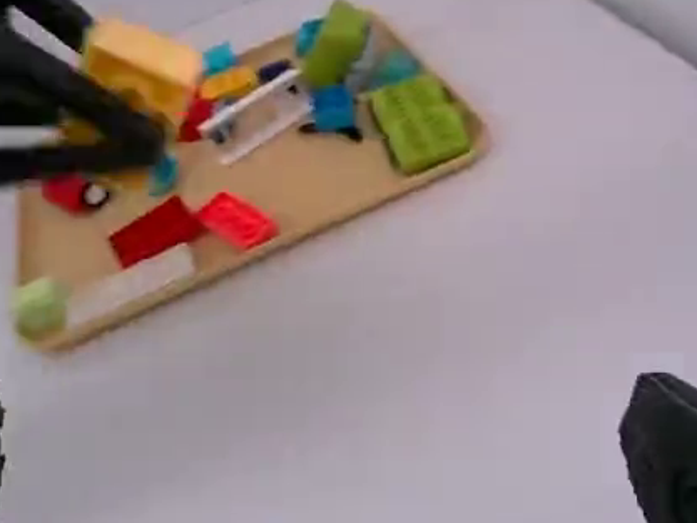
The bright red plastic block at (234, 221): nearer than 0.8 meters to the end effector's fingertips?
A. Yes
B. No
A
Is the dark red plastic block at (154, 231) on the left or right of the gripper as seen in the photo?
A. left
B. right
A
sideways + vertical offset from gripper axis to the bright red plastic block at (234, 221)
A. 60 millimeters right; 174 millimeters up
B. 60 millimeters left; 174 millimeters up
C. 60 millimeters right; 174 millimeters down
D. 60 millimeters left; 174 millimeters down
D
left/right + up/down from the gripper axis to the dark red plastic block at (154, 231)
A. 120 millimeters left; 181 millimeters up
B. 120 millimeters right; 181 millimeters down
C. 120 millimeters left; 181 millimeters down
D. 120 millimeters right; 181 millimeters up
C
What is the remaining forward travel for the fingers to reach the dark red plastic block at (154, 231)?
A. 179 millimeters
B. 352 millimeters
B
